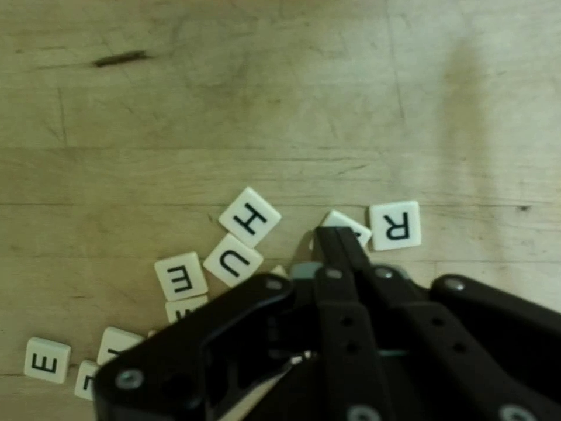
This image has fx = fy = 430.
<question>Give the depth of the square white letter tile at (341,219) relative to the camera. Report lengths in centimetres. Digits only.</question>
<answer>17.4</answer>
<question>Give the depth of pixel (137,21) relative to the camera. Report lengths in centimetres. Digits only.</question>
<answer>15.7</answer>
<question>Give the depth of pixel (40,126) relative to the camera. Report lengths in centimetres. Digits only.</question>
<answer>16.6</answer>
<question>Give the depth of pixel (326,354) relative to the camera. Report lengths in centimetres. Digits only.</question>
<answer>8.6</answer>
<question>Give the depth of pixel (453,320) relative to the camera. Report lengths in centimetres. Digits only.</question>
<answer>10.1</answer>
